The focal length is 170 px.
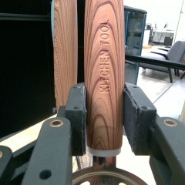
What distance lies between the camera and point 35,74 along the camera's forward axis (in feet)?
4.181

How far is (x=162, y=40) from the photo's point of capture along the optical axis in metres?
4.198

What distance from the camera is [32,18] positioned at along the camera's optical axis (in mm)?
1127

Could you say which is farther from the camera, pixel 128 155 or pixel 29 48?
pixel 29 48

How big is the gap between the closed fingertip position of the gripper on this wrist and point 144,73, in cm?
355.6

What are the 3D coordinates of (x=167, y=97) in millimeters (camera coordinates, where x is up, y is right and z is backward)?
(-73, 1095, -2423)

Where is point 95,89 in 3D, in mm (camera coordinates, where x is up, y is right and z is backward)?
(2, 2, -93)

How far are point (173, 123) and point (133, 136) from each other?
20 millimetres

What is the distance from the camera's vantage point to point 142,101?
80mm

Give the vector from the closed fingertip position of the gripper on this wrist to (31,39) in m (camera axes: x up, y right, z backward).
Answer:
(0.377, -0.440, -1.063)

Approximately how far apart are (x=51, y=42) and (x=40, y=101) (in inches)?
19.13

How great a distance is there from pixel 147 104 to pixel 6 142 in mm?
573

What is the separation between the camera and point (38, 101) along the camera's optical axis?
1.369m

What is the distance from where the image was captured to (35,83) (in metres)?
1.297

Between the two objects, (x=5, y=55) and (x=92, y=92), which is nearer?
(x=92, y=92)

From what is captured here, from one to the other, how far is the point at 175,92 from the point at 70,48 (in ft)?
9.209

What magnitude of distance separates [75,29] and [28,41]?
1153 mm

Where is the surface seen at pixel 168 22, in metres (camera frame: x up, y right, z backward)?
(1.675, 1.801, -3.929)

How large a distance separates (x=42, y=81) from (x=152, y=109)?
1.337 m

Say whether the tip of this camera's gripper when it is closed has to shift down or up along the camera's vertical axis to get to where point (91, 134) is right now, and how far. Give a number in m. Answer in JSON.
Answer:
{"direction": "down", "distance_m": 0.017}

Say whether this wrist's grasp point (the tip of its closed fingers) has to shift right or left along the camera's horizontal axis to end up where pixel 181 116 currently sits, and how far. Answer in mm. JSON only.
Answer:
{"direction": "right", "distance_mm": 789}

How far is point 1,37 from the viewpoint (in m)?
1.027

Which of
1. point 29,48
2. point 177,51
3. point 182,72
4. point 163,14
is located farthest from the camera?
point 163,14

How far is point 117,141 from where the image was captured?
0.309ft

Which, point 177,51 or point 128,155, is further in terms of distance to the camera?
point 177,51

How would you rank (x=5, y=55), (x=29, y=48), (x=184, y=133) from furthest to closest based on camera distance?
(x=29, y=48) → (x=5, y=55) → (x=184, y=133)
